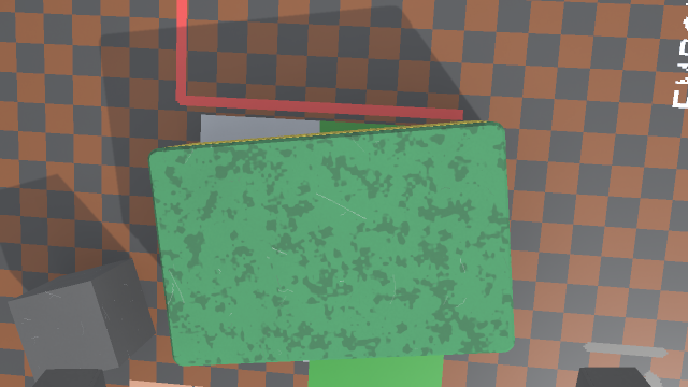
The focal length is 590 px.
The depth of the surface at (187, 233) is 19.1 cm.
The depth of the block at (84, 319) is 20.6 cm.
The depth of the surface at (223, 263) is 19.2 cm.
The depth of the sponge at (337, 244) is 18.7 cm.
